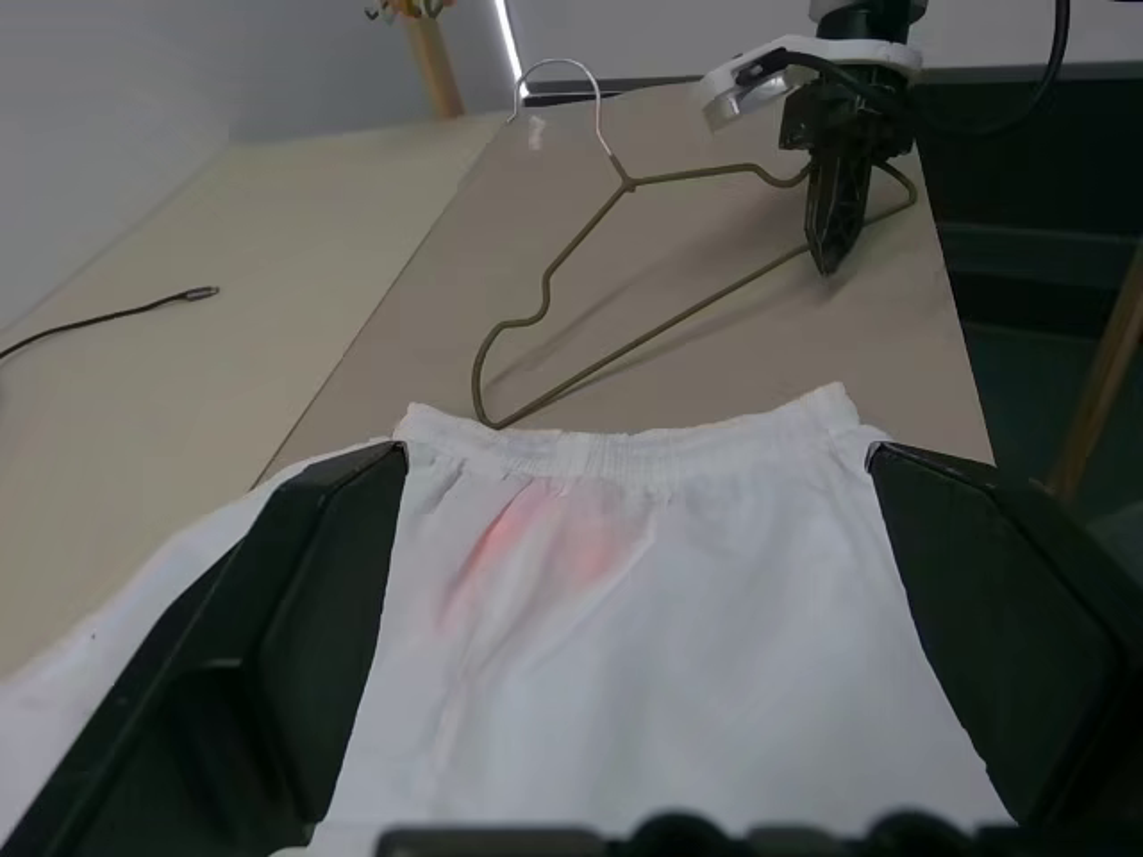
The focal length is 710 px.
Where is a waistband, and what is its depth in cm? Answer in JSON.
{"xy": [661, 456], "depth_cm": 34.7}
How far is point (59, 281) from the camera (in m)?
0.71
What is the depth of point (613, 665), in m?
0.27
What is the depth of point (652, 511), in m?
0.32
